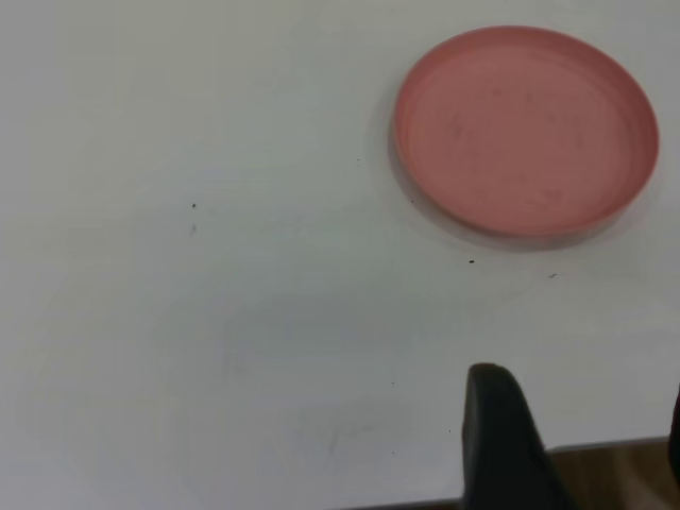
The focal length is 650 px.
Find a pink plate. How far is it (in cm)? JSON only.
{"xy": [525, 132], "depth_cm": 52.0}
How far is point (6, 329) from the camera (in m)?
0.456
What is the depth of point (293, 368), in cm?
44.0
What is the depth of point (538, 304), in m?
0.456
